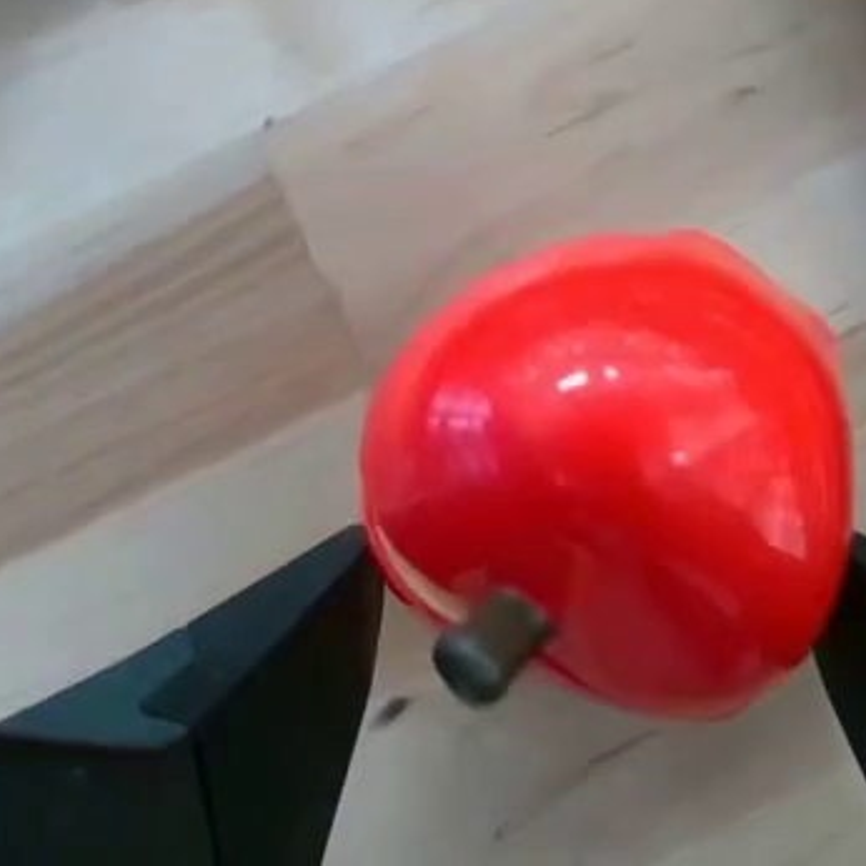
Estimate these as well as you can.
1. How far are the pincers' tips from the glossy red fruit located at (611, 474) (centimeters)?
3.4 cm
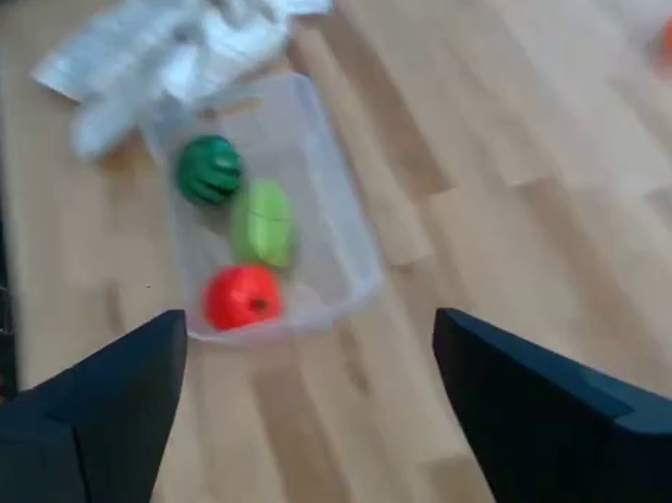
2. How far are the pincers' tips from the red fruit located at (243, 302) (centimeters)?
22.4 cm
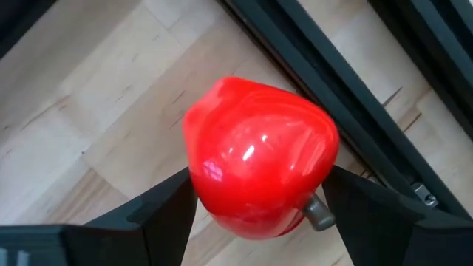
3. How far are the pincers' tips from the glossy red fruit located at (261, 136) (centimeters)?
3.6 cm
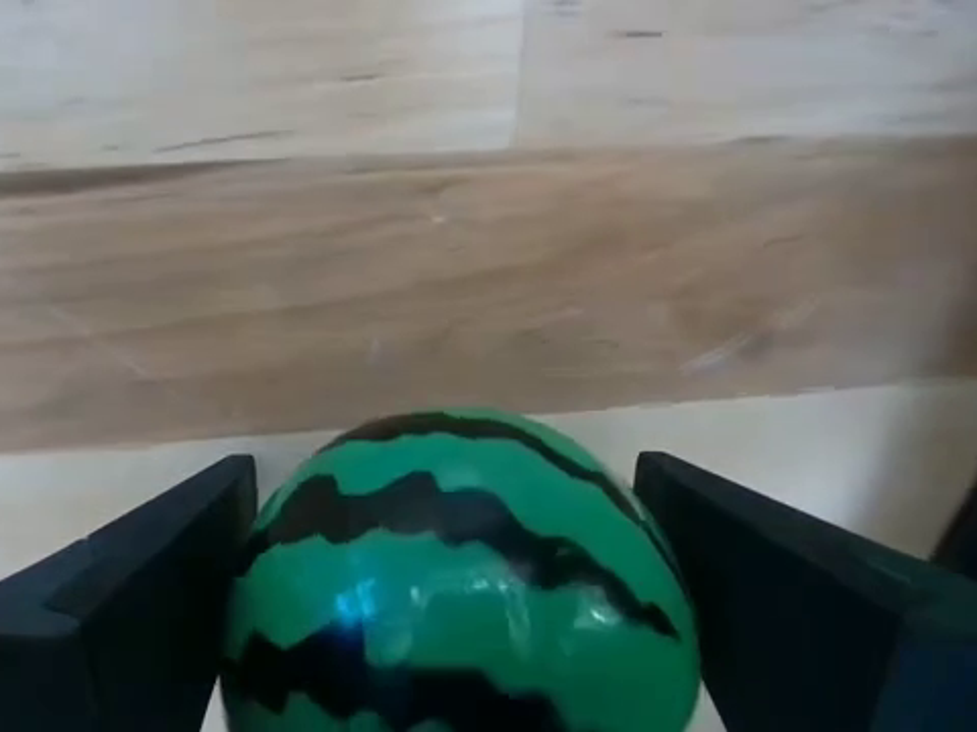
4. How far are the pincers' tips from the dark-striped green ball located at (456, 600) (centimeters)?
4.5 cm
